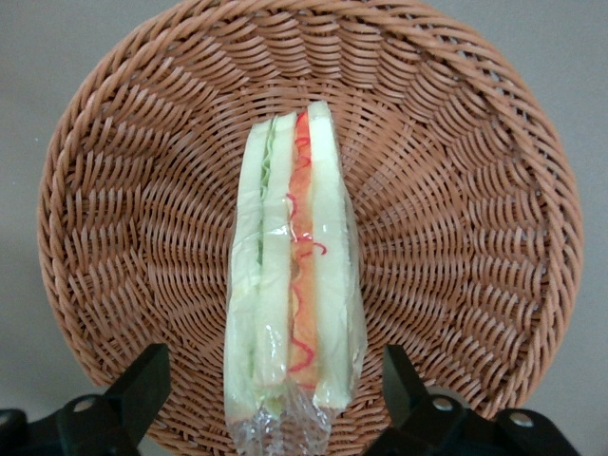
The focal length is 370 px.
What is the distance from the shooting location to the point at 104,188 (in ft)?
0.718

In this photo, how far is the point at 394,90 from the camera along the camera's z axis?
7.94 inches

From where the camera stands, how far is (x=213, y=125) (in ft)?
0.740

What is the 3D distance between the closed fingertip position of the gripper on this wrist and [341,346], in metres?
0.037

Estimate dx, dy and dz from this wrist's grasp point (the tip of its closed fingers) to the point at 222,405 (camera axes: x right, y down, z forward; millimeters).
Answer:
(-47, 70, 96)

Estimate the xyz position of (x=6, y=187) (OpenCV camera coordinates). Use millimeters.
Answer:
(-214, -32, 261)

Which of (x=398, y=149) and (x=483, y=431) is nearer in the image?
(x=483, y=431)

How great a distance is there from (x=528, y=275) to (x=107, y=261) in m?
0.250

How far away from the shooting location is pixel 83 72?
23.5 centimetres

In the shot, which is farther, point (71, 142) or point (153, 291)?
point (153, 291)

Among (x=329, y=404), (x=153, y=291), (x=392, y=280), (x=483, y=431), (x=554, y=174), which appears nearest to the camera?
(x=483, y=431)

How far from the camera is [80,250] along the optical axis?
0.721ft

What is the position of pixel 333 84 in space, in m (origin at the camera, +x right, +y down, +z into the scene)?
(0.016, -0.086, 0.212)

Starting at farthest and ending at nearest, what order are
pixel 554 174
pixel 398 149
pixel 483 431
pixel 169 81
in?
pixel 398 149 → pixel 169 81 → pixel 554 174 → pixel 483 431

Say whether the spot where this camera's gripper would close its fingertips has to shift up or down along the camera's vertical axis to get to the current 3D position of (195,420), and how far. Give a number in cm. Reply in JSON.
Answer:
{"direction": "down", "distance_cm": 7.5}

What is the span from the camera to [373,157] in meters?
0.220

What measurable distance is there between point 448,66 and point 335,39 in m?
0.056

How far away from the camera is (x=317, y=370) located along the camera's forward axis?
136 mm

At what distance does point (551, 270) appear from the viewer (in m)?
0.181

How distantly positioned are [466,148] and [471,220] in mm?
47

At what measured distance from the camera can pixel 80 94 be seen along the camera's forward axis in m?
0.184

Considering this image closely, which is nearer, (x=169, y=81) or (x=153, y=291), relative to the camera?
(x=169, y=81)

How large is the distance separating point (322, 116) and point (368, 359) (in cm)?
16.6

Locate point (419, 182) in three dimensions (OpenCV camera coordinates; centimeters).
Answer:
(6.7, -3.0, 22.0)

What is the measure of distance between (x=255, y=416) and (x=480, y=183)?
168 millimetres

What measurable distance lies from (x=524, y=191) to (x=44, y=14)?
299 millimetres

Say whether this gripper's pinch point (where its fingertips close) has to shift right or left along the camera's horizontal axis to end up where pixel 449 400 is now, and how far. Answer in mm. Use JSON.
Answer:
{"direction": "right", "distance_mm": 53}
